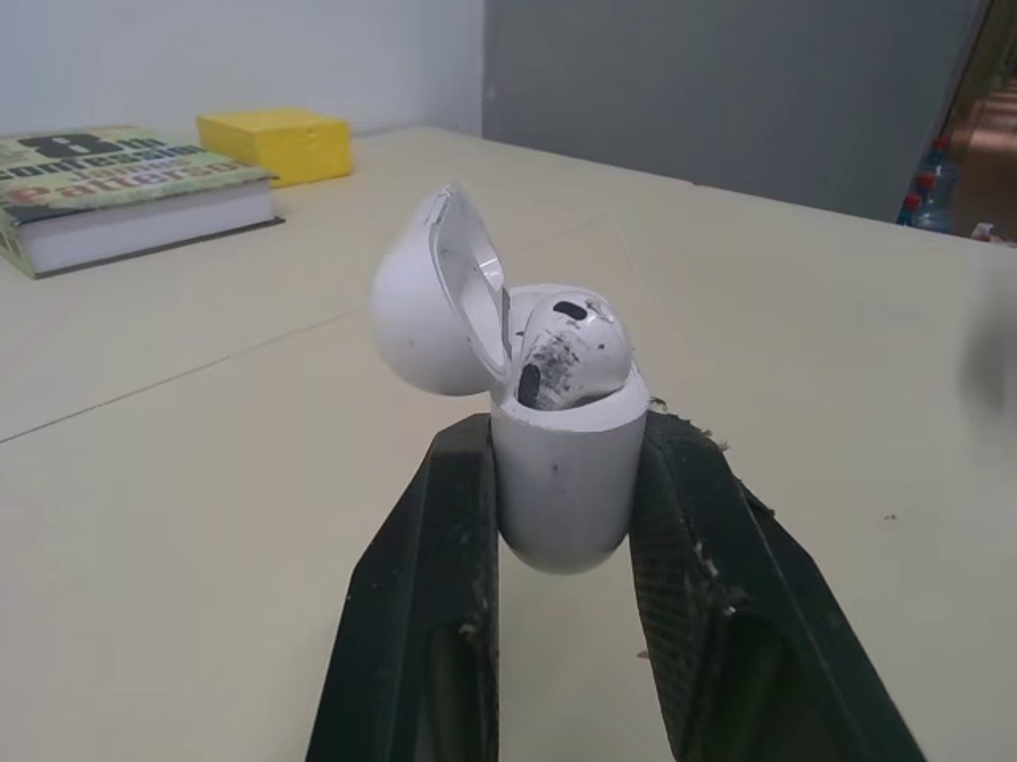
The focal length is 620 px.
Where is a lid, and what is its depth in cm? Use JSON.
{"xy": [439, 297], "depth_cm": 7.1}
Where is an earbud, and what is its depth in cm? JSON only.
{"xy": [577, 350], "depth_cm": 7.3}
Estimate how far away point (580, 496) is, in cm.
7.6
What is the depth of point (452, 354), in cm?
7.2
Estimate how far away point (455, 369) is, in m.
0.073
